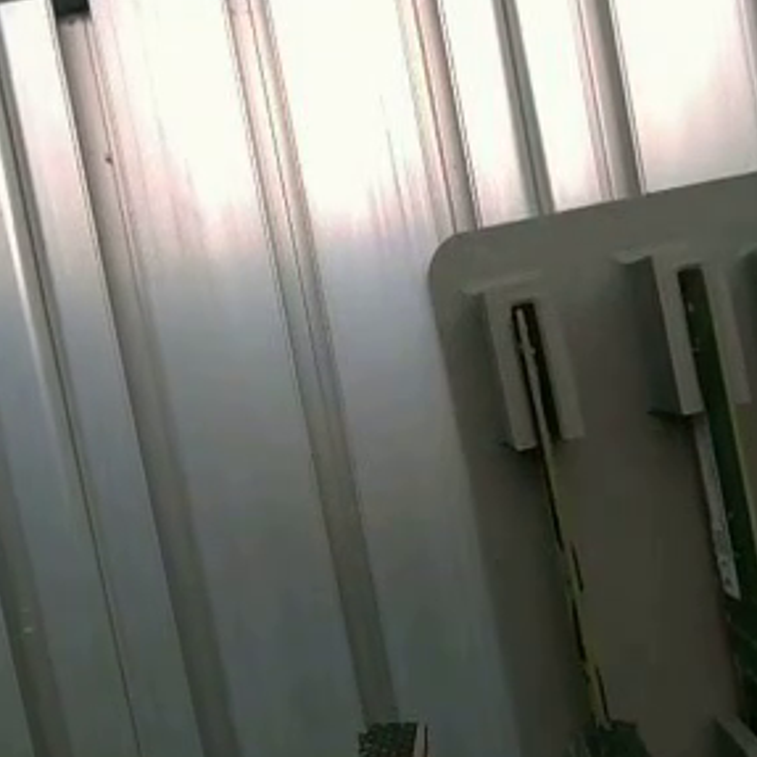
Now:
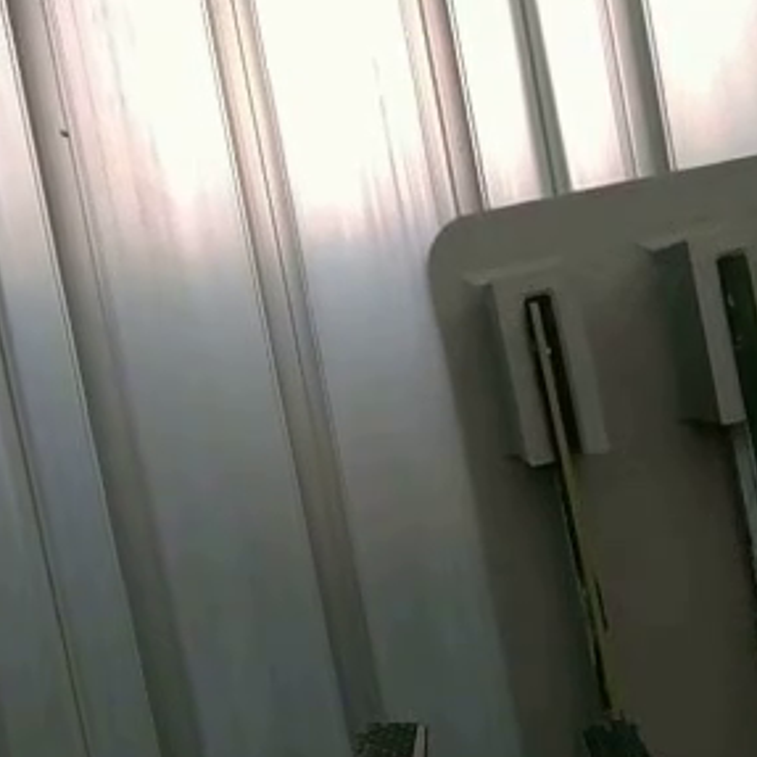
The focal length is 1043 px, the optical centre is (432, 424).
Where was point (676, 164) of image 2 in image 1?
[646, 187]
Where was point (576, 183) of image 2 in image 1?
[558, 204]
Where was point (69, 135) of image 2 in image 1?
[113, 161]
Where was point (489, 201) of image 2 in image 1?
[482, 220]
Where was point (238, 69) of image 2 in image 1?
[262, 104]
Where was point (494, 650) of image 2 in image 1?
[486, 614]
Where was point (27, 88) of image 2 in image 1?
[76, 120]
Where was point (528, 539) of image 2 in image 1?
[516, 516]
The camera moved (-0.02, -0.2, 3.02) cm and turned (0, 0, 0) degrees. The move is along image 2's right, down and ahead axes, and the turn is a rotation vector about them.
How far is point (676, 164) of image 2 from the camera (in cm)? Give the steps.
Match in image 1: (646, 187)
Lens distortion: small
Corrected for the turn = (646, 187) rotated by (0, 0, 0) degrees = (646, 187)
Parallax in x = 646 - 676 = -30 px
Pixels from centre = 646 - 432 = 214 px
Depth = (focal length * move right - pixels from centre * move ahead) / parallax = (1043 * (-0.02) - 214 * 3.02) / (-30) = (-20.86 - 646.28) / (-30) = -667.14 / (-30) = 22.2 cm
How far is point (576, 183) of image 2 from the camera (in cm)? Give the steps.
Match in image 1: (558, 204)
Lens distortion: small
Corrected for the turn = (558, 204) rotated by (0, 0, 0) degrees = (558, 204)
Parallax in y = 204 - 183 = 21 px
Pixels from centre = 204 - 424 = -220 px
Depth = (focal length * move down - pixels from centre * move ahead) / parallax = (1043 * (-0.2) - (-220) * 3.02) / 21 = (-208.6 - (-664.4)) / 21 = 455.8 / 21 = 21.7 cm
